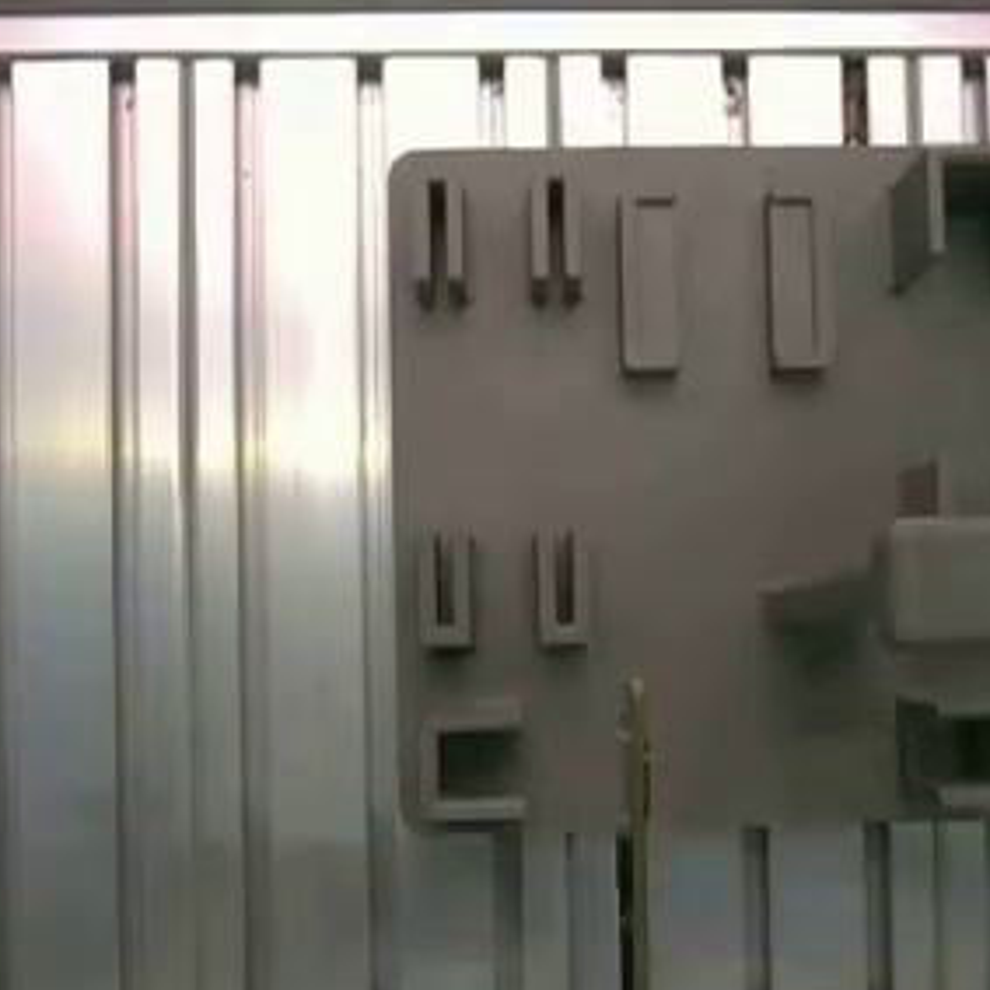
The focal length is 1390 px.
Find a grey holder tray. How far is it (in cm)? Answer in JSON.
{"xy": [718, 397], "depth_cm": 44.2}
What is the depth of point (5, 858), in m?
0.437
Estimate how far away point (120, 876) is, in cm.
43.8
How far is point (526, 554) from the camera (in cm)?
43.9
